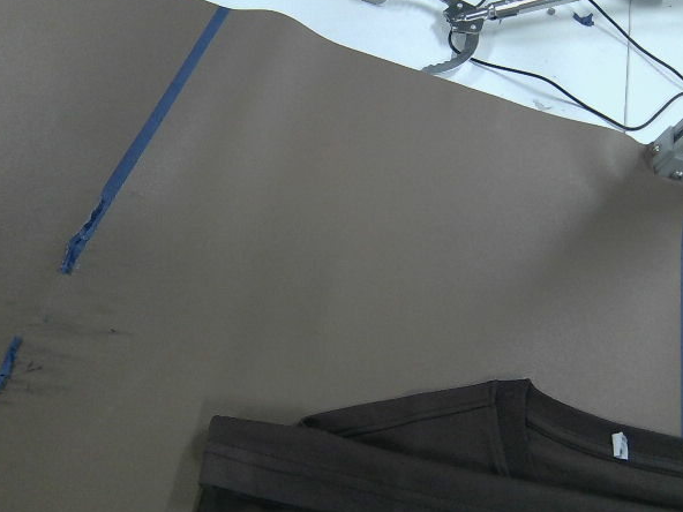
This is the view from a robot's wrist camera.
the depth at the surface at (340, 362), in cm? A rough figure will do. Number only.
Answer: 32
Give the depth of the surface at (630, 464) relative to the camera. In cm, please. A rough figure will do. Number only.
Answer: 32
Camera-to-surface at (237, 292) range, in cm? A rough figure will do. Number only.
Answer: 33
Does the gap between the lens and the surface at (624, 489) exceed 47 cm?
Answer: No.
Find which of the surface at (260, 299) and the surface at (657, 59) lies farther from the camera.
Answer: surface at (657, 59)
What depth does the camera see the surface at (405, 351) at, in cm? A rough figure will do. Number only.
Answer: 33
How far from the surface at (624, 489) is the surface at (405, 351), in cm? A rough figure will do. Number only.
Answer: 15
